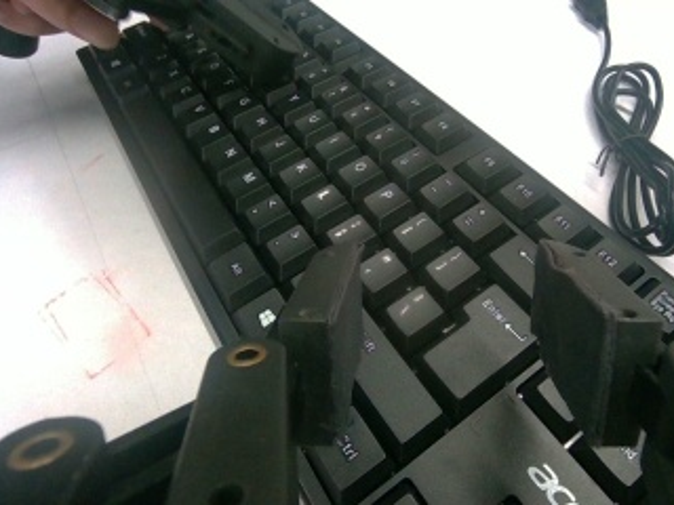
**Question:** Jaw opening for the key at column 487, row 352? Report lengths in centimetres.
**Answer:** approximately 1.9cm

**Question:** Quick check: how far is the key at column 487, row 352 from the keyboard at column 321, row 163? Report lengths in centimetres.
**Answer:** approximately 10.2cm

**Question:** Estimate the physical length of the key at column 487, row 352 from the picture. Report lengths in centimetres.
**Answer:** approximately 3.5cm

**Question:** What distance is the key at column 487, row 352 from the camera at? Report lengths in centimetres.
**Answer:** approximately 13.2cm

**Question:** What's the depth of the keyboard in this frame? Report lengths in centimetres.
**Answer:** approximately 18.5cm

